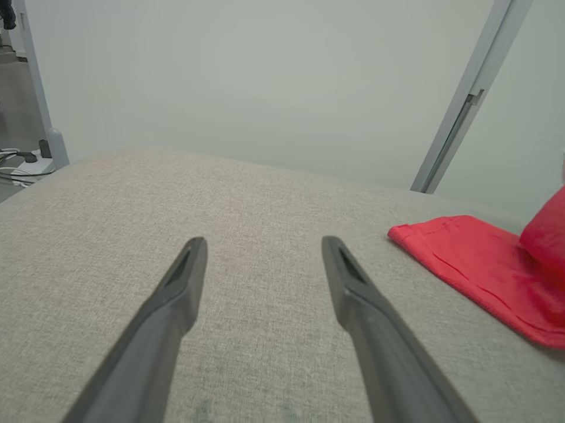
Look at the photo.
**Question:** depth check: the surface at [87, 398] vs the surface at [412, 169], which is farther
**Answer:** The surface at [412, 169].

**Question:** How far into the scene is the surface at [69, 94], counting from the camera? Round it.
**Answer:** Around 70 cm.

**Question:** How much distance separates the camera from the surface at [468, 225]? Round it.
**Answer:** Around 33 cm.

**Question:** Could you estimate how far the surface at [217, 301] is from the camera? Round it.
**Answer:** Around 21 cm.

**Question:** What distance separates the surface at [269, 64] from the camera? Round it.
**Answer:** Around 64 cm.

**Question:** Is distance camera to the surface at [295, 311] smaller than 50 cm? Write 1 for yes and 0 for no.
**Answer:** 1

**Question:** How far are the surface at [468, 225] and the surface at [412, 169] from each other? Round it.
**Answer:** Around 43 cm.

